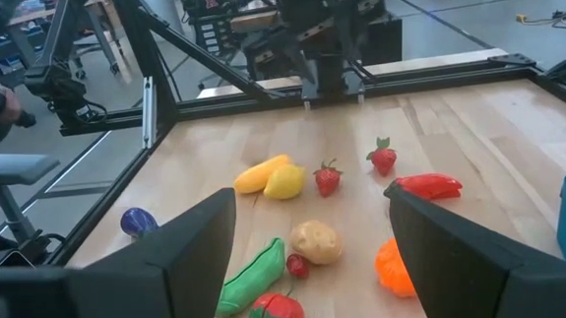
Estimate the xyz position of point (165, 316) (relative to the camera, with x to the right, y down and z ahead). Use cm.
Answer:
(-2.2, 2.9, 5.9)

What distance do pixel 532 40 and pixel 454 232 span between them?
3.869 meters

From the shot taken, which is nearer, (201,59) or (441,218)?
(441,218)

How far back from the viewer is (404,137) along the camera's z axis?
1.641 feet

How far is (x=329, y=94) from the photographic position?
2.086ft

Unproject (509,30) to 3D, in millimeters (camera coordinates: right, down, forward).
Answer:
(2423, -1380, 3312)

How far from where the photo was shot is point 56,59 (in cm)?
65.0

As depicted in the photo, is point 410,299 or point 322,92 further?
point 322,92

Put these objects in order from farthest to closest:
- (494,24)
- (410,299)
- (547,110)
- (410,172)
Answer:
(494,24) > (547,110) > (410,172) > (410,299)

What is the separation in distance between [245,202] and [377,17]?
0.300 meters

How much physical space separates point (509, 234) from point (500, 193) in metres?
0.065

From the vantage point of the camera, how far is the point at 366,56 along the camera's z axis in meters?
2.514

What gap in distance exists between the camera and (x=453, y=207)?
36.1 centimetres

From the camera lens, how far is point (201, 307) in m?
0.076

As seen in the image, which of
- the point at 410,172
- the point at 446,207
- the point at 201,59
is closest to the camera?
the point at 446,207

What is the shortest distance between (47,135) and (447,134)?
152.96 inches

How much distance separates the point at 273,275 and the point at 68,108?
2.182ft

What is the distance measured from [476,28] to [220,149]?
406.4 cm

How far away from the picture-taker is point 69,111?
71.8 centimetres

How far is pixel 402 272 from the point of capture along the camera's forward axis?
0.267 meters

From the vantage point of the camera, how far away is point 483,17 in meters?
3.864

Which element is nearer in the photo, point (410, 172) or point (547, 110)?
point (410, 172)

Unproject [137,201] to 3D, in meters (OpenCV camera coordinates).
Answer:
(-0.223, 0.065, 0.489)
